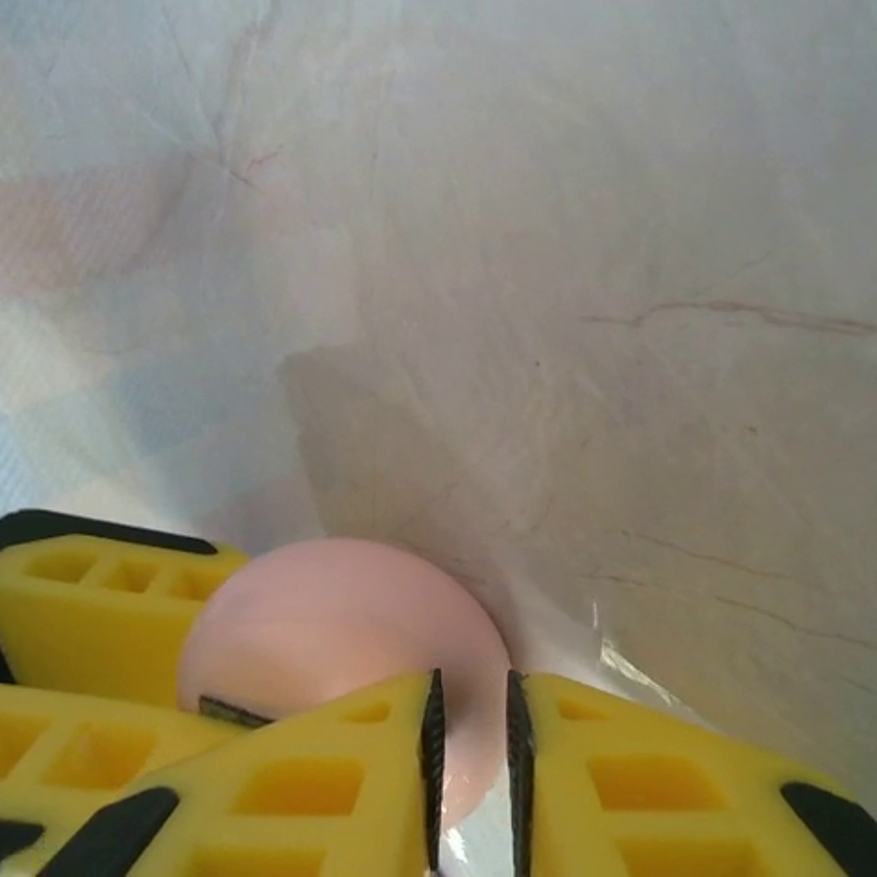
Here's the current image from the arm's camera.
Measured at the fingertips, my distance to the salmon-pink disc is 2 cm.
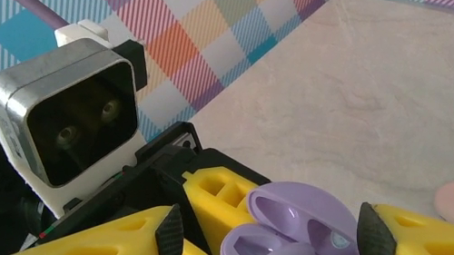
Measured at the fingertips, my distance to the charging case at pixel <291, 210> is 3 cm.
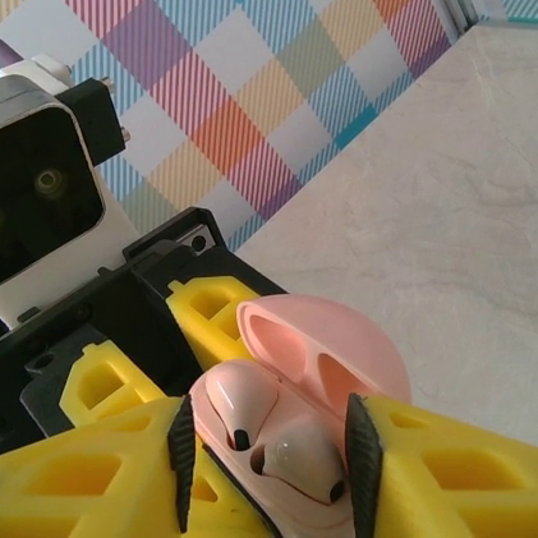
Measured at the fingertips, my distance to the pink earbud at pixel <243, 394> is 1 cm.
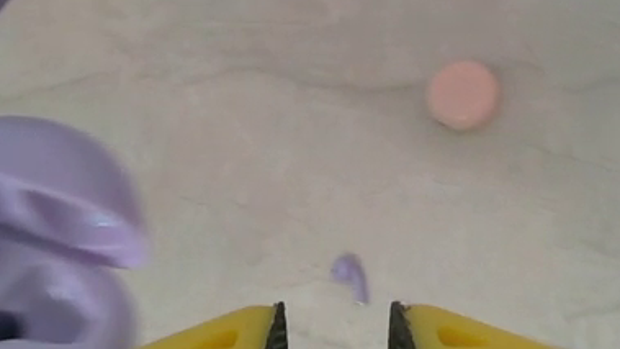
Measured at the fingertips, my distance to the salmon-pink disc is 36 cm.
